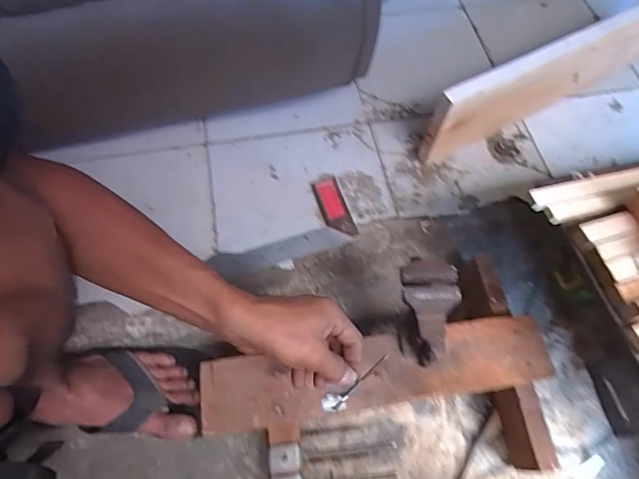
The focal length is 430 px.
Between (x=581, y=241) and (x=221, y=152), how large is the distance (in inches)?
22.45

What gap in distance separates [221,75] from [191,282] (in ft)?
1.218

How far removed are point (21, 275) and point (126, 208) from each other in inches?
5.96

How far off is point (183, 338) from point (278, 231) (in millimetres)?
213

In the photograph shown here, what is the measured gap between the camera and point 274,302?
378 millimetres

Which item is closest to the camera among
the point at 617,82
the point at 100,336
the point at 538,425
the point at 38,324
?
the point at 38,324

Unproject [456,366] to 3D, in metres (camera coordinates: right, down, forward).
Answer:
(0.163, 0.152, 0.499)

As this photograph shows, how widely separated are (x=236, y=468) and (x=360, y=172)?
486mm

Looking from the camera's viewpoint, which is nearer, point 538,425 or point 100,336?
point 538,425

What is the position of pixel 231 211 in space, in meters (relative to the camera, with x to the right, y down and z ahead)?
(-0.145, -0.045, 0.711)

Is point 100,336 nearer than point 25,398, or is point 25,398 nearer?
point 25,398

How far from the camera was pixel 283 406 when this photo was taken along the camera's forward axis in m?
0.483

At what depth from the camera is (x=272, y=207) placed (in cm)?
71.3

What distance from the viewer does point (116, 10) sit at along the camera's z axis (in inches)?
20.42

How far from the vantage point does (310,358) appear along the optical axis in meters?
0.374

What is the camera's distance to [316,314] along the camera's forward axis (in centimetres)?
38.8

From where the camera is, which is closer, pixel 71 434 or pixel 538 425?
pixel 538 425

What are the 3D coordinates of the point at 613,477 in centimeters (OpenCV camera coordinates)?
(38.5, 31.1, 53.7)

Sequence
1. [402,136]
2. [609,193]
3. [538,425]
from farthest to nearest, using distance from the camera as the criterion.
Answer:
1. [402,136]
2. [538,425]
3. [609,193]

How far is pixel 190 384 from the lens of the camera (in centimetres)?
57.2

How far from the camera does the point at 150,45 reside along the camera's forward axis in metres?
0.558

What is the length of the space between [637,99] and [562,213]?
60.6cm

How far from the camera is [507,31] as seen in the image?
1053 mm
